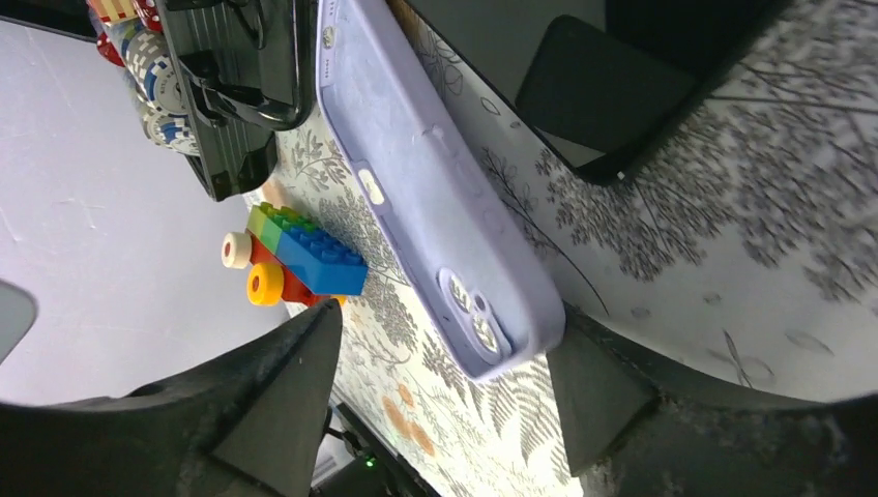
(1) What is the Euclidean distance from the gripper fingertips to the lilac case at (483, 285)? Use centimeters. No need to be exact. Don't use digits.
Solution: Two centimetres
